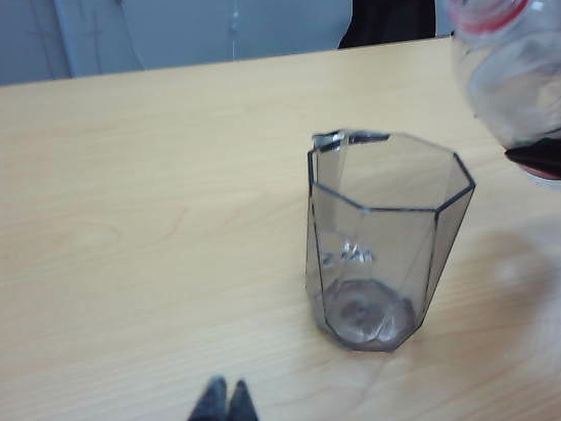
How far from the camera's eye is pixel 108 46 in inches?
65.75

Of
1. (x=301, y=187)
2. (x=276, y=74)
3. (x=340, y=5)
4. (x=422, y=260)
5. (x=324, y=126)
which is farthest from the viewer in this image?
(x=340, y=5)

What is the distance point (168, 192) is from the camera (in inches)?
15.76

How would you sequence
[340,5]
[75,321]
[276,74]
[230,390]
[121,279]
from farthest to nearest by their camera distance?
[340,5] → [276,74] → [121,279] → [75,321] → [230,390]

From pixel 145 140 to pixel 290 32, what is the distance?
4.995 ft

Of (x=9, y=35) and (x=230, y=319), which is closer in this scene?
(x=230, y=319)

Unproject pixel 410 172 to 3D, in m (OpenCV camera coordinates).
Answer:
(0.073, -0.021, 0.261)

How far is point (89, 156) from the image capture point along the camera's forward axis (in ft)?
1.481

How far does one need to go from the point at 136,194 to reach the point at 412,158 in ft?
0.792

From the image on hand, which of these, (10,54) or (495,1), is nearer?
(495,1)

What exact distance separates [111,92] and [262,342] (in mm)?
451

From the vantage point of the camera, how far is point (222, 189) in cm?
40.4

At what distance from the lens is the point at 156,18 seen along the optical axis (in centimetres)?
167.6

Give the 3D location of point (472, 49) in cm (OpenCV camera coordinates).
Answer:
(8.7, -7.3, 21.3)

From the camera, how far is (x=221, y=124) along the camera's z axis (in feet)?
1.696

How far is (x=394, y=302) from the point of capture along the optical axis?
0.239 metres

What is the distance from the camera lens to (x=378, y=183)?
0.274 metres

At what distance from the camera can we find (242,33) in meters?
1.798

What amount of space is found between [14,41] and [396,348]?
174.2cm

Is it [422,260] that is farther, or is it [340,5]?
[340,5]

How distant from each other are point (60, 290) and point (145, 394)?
10.5 centimetres

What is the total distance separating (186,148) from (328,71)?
11.56 inches

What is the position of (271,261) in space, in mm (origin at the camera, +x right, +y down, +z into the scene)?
(-7, 36, 327)
